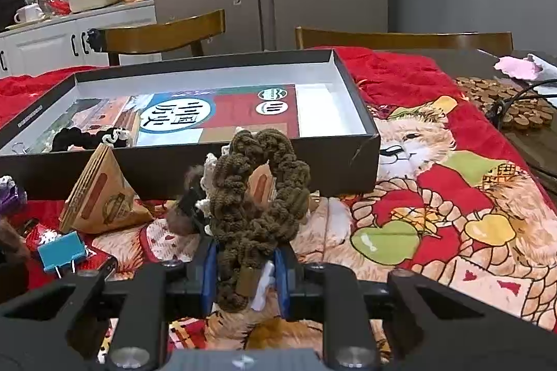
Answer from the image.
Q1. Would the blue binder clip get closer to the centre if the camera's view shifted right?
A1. no

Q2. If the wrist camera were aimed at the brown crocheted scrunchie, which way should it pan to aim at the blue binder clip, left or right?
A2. left

